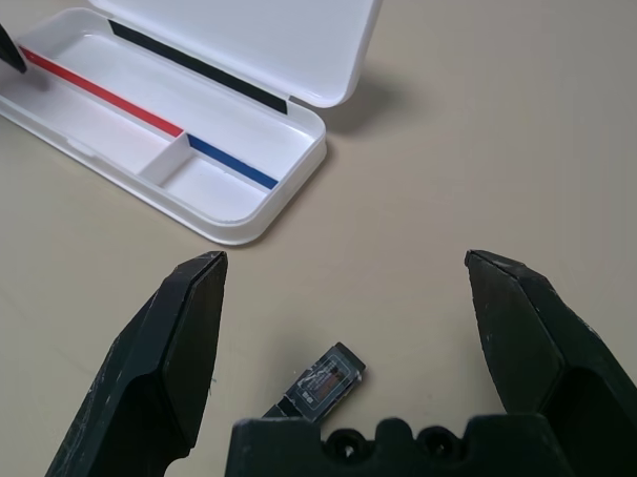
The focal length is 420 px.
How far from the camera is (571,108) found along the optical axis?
0.248 metres

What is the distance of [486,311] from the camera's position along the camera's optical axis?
0.354ft

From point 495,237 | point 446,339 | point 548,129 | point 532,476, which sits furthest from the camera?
point 548,129

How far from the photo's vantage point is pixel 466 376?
0.533 ft

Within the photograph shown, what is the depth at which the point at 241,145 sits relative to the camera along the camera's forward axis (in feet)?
0.726

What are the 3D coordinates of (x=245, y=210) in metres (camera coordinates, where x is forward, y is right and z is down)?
(0.203, -0.036, -0.014)

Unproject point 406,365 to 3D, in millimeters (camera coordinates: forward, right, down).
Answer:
(164, 35, 50)

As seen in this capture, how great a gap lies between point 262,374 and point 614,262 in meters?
0.167

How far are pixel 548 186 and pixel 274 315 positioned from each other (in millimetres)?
155

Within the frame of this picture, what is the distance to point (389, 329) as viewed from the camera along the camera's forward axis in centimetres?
17.2

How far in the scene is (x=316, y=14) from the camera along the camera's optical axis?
20.6cm

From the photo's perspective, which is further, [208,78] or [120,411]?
[208,78]

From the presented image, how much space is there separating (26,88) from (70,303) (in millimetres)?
147

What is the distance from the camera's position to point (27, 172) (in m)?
0.206

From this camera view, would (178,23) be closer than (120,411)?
No

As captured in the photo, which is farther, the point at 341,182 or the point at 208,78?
the point at 208,78

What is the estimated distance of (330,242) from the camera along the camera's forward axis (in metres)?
0.193

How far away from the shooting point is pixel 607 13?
30.7 centimetres

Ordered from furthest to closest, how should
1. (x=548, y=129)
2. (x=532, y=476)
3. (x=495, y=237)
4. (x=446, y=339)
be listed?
(x=548, y=129)
(x=495, y=237)
(x=446, y=339)
(x=532, y=476)

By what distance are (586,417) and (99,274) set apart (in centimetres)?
17.7

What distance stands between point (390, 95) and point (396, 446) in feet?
0.740

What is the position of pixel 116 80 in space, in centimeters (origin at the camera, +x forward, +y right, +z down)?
(24.5, -12.0, -9.4)

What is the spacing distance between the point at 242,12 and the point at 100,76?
0.096m
